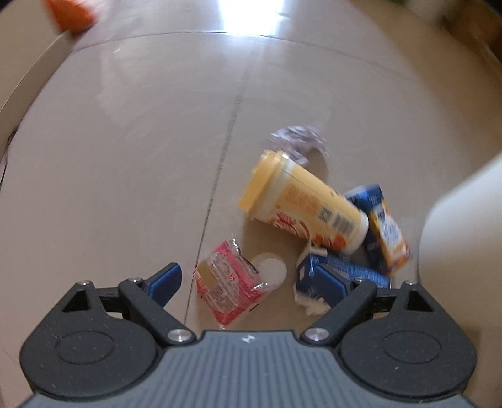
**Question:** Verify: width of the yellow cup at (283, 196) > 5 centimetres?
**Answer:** yep

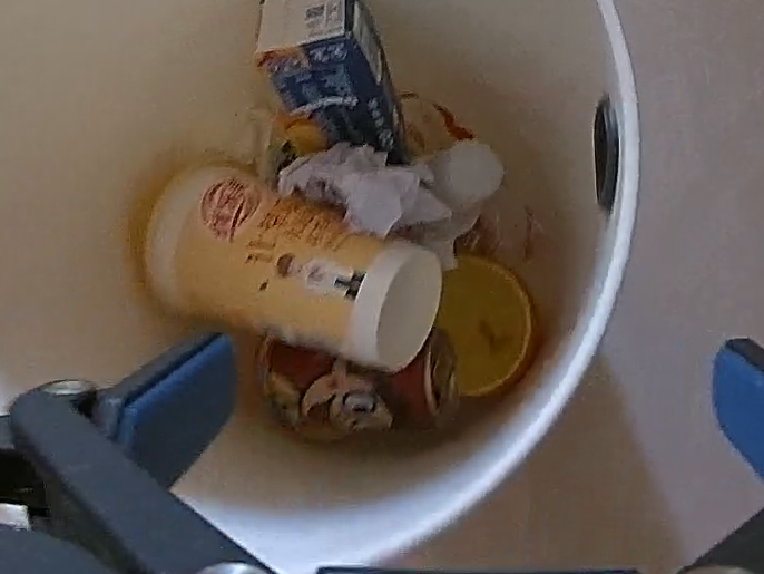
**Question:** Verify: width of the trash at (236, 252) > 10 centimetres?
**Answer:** nope

